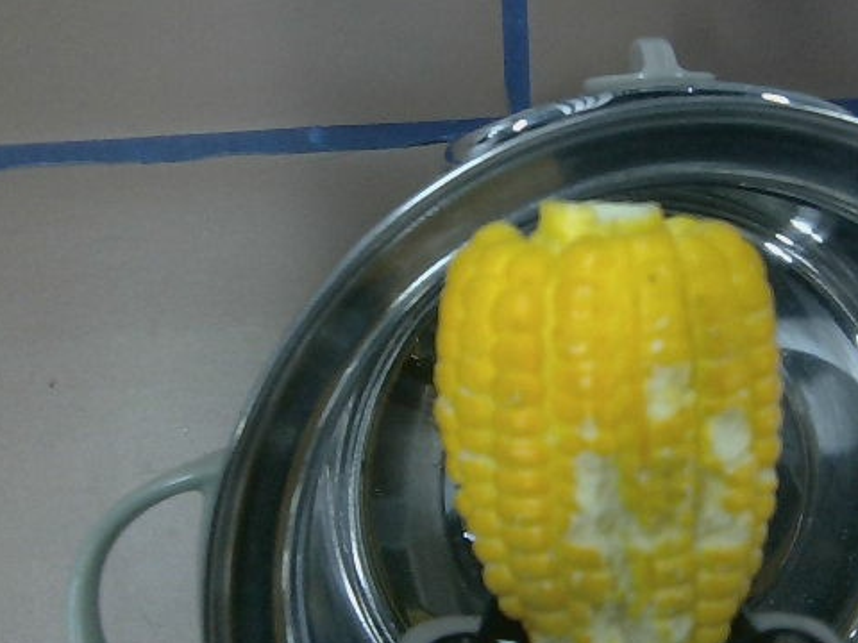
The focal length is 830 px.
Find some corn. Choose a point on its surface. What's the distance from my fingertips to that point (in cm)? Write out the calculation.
Where the fingertips would meet: pixel (601, 581), depth ~ 16.0 cm
Corn: pixel (606, 411), depth ~ 11.9 cm
Ahead = object depth - fingertip depth = 11.9 - 16.0 = -4.1 cm
Right of the fingertips ~ -0.2 cm
Down from the fingertips ~ -4.0 cm
Total distance = sqrt(ahead**2 + right**2 + down**2) = sqrt((-4.1)**2 + (-0.2)**2 + (-4.0)**2) = 5.7 cm
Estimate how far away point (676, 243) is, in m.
0.125
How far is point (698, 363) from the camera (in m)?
0.122
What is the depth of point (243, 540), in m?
0.188
